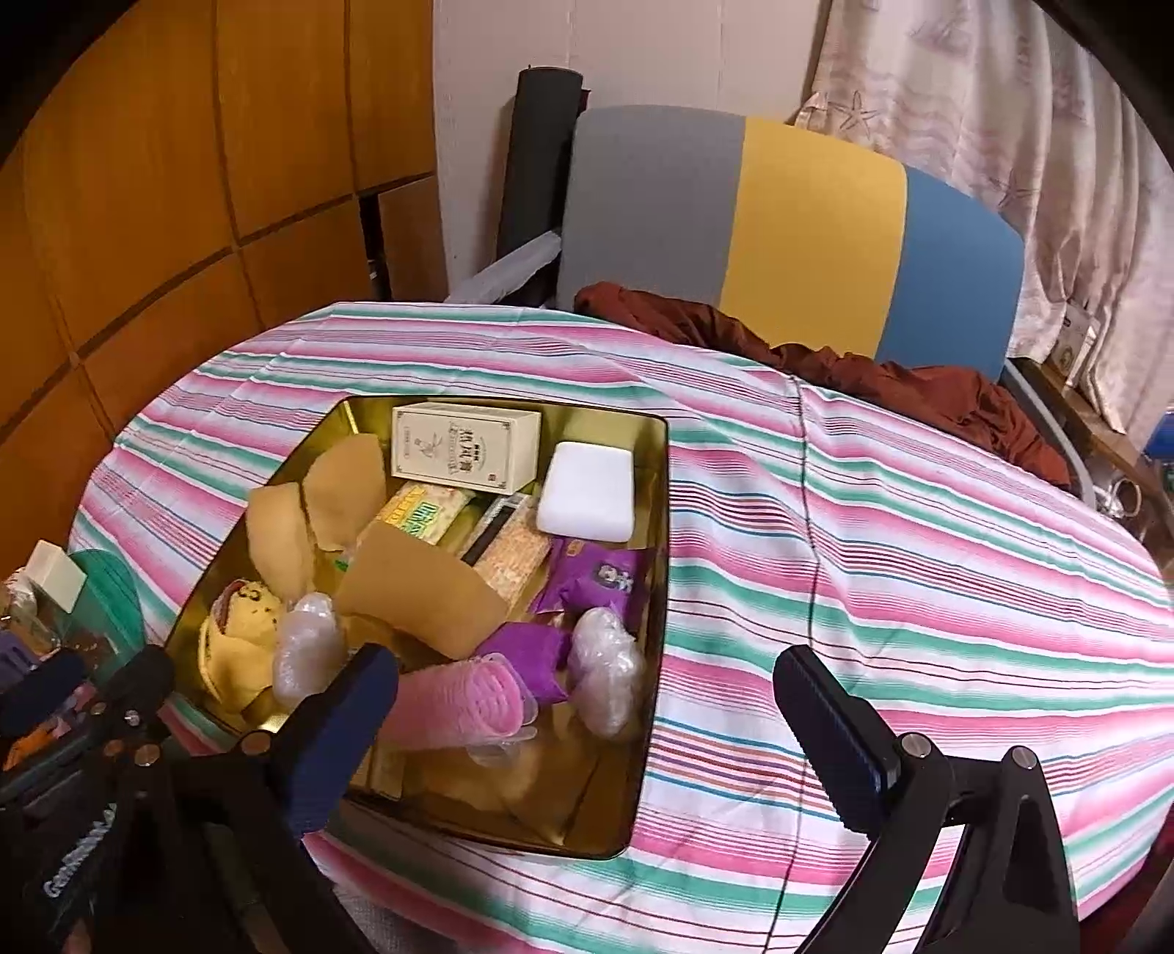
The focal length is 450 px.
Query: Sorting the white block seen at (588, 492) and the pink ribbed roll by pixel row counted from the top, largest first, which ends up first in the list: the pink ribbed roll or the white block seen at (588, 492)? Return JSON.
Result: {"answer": "the pink ribbed roll"}
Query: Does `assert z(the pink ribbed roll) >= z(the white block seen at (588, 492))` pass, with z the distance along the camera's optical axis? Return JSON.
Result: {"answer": "no"}
